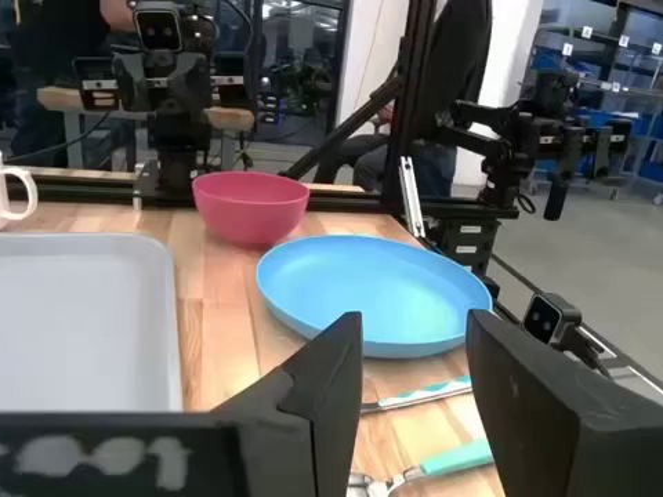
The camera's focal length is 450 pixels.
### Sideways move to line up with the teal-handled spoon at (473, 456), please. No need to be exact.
For the teal-handled spoon at (473, 456): 6 cm right.

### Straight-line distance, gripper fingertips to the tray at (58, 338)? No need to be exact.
Roughly 38 cm.

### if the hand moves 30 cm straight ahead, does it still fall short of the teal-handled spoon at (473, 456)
No.

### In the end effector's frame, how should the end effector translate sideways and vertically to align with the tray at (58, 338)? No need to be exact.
Go 27 cm left and 14 cm down.

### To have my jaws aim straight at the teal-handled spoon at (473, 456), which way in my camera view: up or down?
Nudge it down.

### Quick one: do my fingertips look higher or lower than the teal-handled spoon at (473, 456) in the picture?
The fingertips are higher in the picture.

